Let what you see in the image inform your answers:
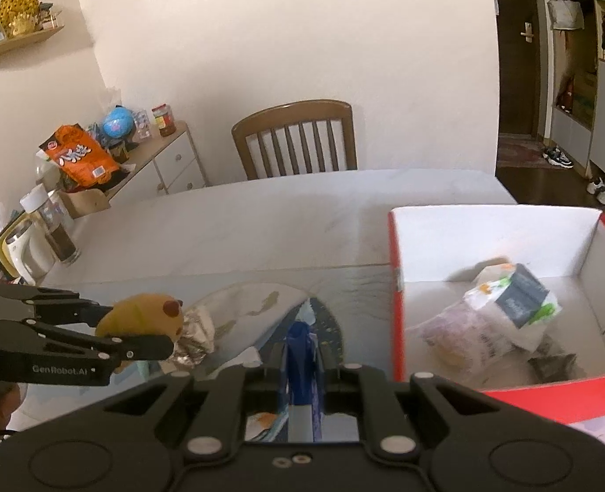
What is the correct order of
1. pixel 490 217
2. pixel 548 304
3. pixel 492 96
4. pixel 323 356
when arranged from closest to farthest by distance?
pixel 323 356, pixel 548 304, pixel 490 217, pixel 492 96

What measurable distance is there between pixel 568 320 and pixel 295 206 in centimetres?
47.9

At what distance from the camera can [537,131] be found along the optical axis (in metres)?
2.341

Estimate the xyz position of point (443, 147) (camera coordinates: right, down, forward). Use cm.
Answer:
(57.5, -41.4, 121.8)

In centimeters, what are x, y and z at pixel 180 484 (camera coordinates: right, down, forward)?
(-2.1, 3.9, 4.2)

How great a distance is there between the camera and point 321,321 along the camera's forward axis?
0.378 m

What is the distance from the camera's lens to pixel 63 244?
0.615 meters

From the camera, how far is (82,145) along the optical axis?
0.738 metres

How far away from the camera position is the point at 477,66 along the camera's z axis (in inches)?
38.60

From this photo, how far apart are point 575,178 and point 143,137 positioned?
2861 millimetres

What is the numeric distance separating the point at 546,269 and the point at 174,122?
4.625 feet

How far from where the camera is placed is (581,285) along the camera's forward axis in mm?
319

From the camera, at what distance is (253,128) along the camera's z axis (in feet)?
3.811

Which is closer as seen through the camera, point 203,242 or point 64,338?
point 64,338

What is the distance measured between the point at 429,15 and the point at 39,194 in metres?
1.295

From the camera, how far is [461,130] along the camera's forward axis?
1.160 m

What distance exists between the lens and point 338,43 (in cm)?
103.0

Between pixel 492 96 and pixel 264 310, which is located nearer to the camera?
pixel 264 310

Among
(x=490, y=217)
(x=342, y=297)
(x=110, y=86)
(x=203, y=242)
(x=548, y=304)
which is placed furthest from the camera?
(x=110, y=86)

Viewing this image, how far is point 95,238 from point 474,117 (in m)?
1.357

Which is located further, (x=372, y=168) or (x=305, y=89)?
(x=372, y=168)

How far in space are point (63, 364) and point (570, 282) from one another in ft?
1.725

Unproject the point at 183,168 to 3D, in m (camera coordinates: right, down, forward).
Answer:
(-0.488, -0.324, 1.266)
